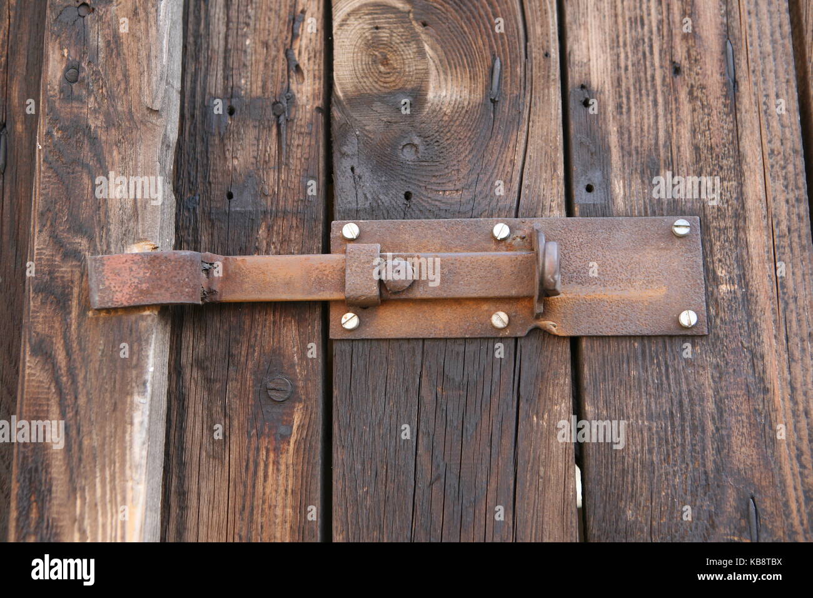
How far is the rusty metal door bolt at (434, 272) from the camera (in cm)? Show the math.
Opposite edges: (88, 283), (702, 276)
Physical size ≈ 32.7 cm
Apparent size = √((702 - 88)² + (283 - 276)²) = 614 px
Focal length ≈ 950 px
Depth = focal length × physical size / apparent size = 950 × 32.7 / 614 = 50.6 cm
